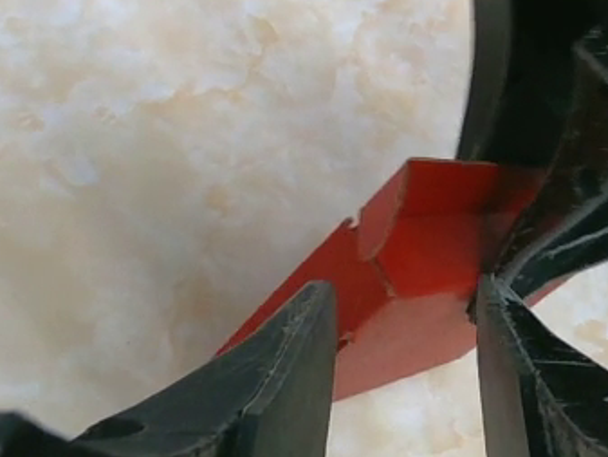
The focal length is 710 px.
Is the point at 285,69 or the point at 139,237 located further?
the point at 285,69

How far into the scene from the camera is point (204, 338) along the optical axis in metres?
0.274

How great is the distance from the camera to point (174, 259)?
285 millimetres

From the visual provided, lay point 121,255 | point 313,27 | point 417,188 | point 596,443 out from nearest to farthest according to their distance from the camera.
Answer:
point 596,443 → point 417,188 → point 121,255 → point 313,27

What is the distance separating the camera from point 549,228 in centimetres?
18.4

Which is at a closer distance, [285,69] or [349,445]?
[349,445]

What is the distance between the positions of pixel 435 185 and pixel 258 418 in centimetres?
11.9

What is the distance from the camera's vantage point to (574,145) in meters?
0.165

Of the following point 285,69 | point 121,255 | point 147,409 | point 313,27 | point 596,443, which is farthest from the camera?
point 313,27

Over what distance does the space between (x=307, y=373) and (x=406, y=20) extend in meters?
0.366

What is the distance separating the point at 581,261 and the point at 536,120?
47 mm

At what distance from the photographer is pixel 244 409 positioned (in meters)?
0.082

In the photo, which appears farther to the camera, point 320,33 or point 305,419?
point 320,33

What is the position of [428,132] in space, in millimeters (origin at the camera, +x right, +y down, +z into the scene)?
(70, -54, 391)

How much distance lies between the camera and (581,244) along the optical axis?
0.204 meters

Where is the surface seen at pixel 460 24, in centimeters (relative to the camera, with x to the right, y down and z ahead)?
(10.6, -13.8, 46.2)

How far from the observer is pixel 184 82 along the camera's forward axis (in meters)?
0.331

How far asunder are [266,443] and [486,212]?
0.151m

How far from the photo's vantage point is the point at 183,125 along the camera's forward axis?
318mm

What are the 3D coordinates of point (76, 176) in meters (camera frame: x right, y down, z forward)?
(-0.086, -0.021, 0.284)

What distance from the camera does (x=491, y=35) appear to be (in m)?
0.177

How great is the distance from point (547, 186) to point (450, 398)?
0.156 metres

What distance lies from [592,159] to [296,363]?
3.91 inches
